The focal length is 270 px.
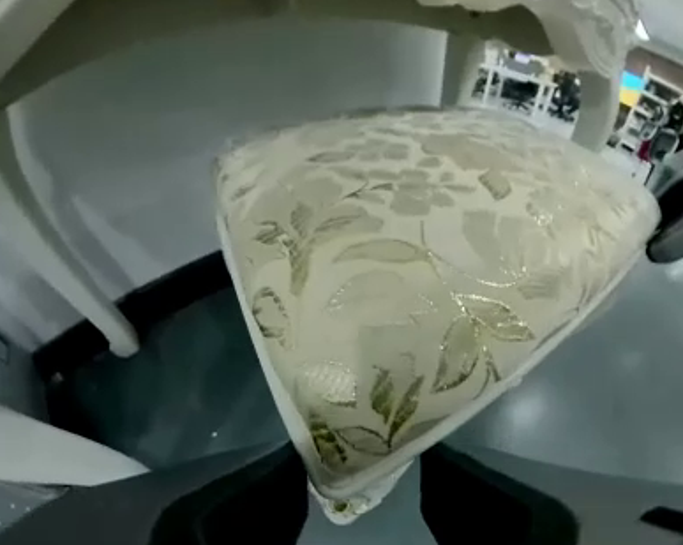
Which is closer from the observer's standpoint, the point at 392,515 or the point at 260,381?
the point at 392,515

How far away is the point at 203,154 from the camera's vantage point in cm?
48.7

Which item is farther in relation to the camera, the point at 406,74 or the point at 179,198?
the point at 406,74

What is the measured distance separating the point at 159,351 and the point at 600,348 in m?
1.057

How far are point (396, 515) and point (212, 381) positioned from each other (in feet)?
1.350

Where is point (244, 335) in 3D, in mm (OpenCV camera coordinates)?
(-211, 133, 549)

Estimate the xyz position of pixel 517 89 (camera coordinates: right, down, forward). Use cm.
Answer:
(296.8, -334.4, 373.6)

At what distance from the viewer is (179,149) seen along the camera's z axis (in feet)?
1.494

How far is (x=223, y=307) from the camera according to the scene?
60.4 cm

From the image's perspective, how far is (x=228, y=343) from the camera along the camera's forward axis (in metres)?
0.537

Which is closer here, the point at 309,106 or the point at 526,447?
the point at 526,447

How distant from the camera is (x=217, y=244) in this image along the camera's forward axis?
0.603 m

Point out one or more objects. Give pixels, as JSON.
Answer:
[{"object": "stool", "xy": [412, 253]}]

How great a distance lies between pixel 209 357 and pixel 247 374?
0.102 m

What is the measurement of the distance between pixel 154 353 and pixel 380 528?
0.571 m

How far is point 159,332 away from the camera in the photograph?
559mm

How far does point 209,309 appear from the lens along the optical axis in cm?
60.3

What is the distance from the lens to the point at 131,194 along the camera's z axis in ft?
1.456
